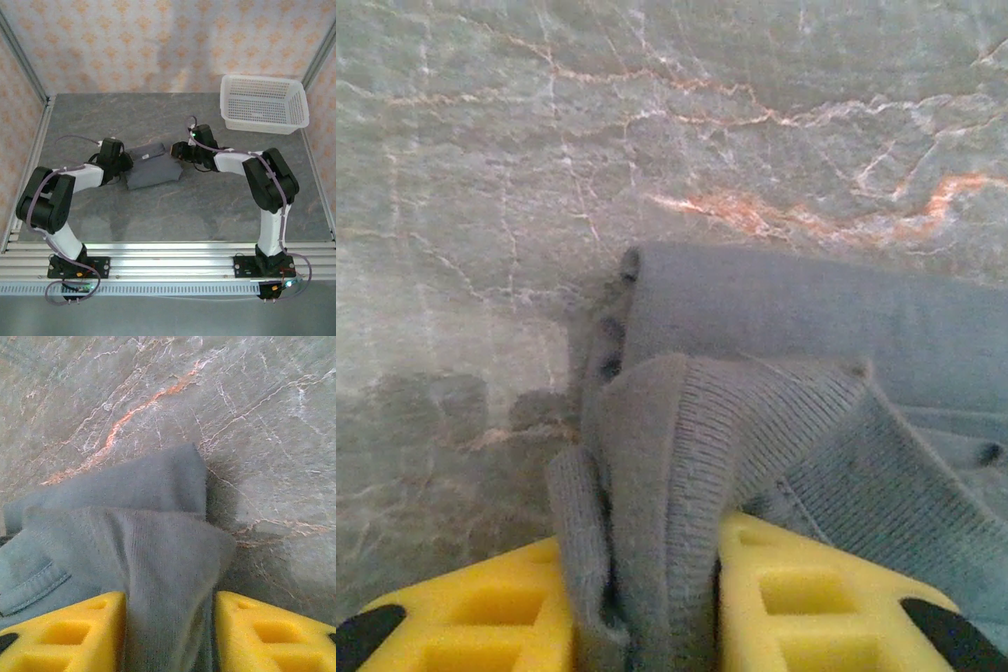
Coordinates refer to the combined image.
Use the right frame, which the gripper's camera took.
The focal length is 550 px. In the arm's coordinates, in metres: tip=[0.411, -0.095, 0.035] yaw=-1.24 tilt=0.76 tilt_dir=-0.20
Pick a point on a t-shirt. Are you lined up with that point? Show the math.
T-shirt: at (667, 462)
Spot straight below the gripper: (603, 523)
Error right in the picture ≈ -0.007 m (as if seen from straight overhead; perspective puts the point's pixel right of the landing spot)
Error up in the picture ≈ 0.014 m
Picture right, in the arm's axes = (cos(yaw), sin(yaw)) = (cos(-1.24), sin(-1.24)) = (0.325, -0.946)
Picture up, in the arm's axes = (-sin(yaw), cos(yaw)) = (0.946, 0.325)
Move = error right × picture right + error up × picture up = -0.007 × (0.325, -0.946) + 0.014 × (0.946, 0.325) = (0.011, 0.011) m
Target = tip + move = (0.411, -0.095) + (0.011, 0.011) = (0.422, -0.084) m
Length of the move = √(0.011² + 0.011²) = 0.016 m
Lined up (within 0.02 m)? 0.016 < 0.02, so yes
